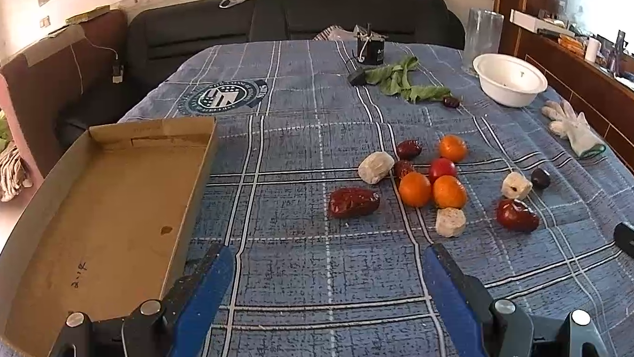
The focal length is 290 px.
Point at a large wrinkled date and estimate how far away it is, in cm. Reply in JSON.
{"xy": [348, 200], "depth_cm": 24.2}
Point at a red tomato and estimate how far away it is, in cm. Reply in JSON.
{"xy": [441, 166], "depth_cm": 28.1}
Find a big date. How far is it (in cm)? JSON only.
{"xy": [514, 216], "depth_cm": 22.4}
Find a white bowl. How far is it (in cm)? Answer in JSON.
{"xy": [512, 81], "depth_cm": 48.3}
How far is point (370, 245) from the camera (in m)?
0.229
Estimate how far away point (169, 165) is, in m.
0.299
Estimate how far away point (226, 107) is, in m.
0.432
